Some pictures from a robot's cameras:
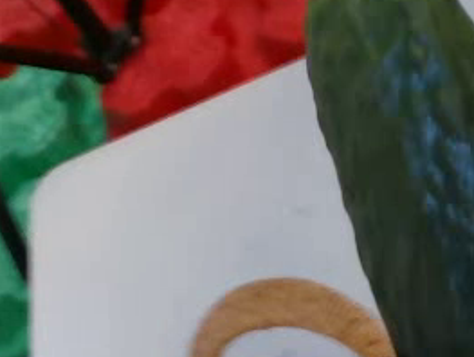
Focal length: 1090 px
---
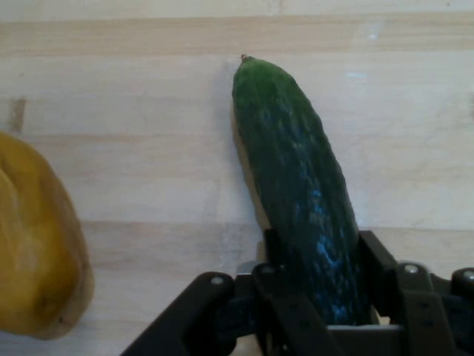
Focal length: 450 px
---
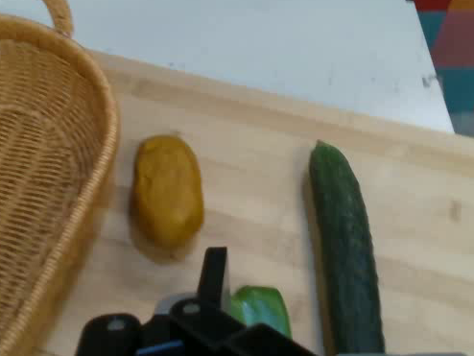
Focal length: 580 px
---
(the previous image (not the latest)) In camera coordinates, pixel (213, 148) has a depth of 10 inches.
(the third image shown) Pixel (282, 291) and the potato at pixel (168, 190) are 5 inches apart.
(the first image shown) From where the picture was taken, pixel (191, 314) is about 26 inches away.
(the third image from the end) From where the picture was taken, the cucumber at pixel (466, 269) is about 6 inches away.
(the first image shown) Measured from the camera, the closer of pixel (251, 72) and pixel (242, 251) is pixel (242, 251).
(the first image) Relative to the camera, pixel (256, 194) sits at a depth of 28 inches.
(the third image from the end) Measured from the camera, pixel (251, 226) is 27 inches away.
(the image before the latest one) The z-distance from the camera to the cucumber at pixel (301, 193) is 7 inches.
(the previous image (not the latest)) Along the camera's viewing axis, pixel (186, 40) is 10 inches out.
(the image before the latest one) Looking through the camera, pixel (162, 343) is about 4 inches away.
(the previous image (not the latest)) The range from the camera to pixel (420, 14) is 10 inches.
